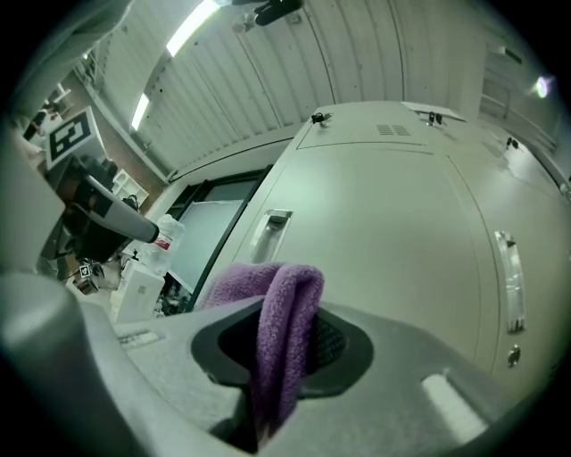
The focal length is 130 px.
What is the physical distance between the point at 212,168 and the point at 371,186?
2840 millimetres

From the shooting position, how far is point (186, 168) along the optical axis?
2.831 metres

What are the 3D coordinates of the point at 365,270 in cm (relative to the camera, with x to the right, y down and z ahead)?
(6.7, 3.5, 10.3)

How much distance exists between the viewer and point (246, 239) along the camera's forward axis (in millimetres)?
171

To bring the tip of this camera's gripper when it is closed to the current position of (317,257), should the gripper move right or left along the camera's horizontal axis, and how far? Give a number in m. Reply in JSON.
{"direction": "right", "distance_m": 0.036}

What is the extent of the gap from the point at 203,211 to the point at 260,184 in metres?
1.133

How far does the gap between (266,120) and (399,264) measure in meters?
2.104

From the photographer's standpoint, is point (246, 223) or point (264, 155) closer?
point (246, 223)

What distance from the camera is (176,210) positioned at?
2.544 meters

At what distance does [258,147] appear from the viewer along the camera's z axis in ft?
5.439

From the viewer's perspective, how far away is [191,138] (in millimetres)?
2068

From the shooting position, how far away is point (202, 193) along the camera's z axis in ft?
8.447

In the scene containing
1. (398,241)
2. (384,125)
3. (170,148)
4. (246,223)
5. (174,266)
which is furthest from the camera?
(170,148)

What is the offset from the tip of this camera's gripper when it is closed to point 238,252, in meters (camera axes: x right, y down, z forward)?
(-0.053, -0.024, 0.058)

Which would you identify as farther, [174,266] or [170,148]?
[170,148]

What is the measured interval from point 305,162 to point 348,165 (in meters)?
0.077

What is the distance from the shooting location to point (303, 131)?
0.331 metres

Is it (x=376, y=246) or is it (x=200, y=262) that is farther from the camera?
(x=200, y=262)

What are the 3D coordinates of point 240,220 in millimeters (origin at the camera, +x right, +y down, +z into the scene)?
(-69, -13, 198)

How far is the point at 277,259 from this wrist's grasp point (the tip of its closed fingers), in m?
0.039

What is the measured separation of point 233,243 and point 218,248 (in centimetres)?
120.3

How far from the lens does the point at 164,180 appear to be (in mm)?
3088

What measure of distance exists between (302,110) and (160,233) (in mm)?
1934

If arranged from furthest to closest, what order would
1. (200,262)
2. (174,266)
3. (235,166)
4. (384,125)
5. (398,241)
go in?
1. (235,166)
2. (174,266)
3. (200,262)
4. (384,125)
5. (398,241)

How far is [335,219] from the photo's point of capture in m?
0.142

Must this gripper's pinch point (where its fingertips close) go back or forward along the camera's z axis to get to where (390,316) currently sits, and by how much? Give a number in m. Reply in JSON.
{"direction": "back", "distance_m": 0.030}

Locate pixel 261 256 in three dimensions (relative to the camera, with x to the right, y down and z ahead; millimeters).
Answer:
(-28, 31, 148)
